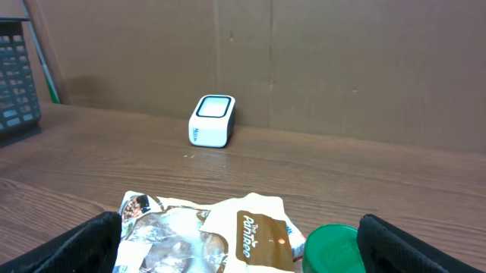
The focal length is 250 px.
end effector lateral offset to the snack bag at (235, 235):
0.7 cm to the left
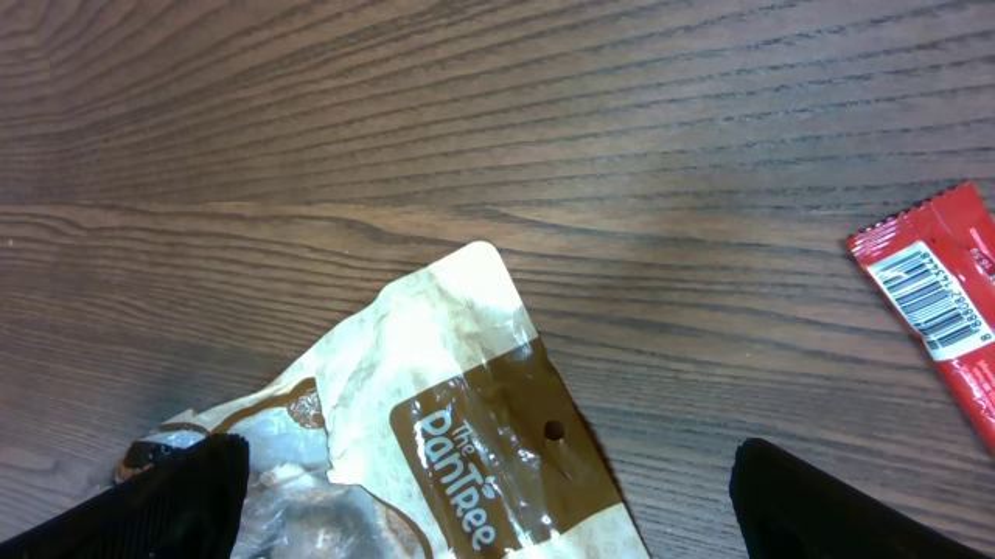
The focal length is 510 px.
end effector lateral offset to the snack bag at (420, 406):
2.8 cm to the left
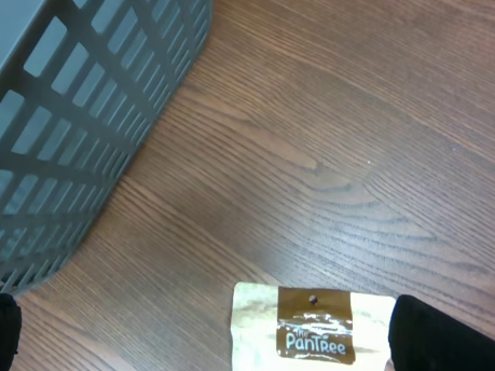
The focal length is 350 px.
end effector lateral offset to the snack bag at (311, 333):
10.6 cm to the right
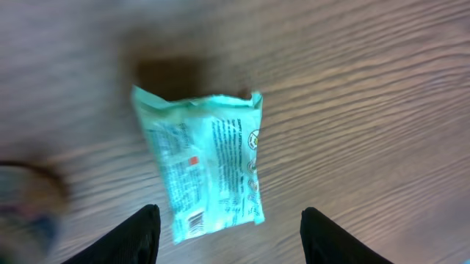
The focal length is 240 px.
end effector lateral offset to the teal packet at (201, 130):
1.9 cm to the left
